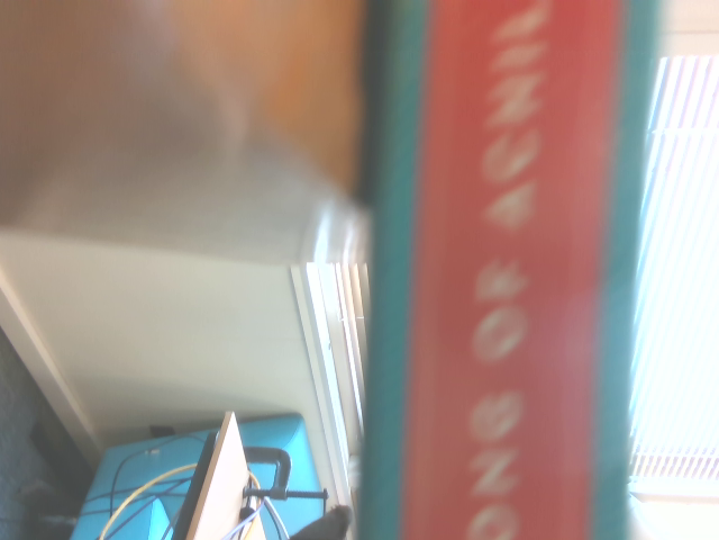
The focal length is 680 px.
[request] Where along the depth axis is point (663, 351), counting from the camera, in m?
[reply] 1.921 m
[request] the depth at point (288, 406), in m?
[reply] 2.269 m
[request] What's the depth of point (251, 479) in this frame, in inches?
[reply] 50.3 in
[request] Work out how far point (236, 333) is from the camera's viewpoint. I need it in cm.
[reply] 203.2 cm
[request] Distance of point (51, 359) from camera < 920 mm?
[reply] no
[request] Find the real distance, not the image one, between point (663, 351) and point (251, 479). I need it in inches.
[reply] 48.9 in
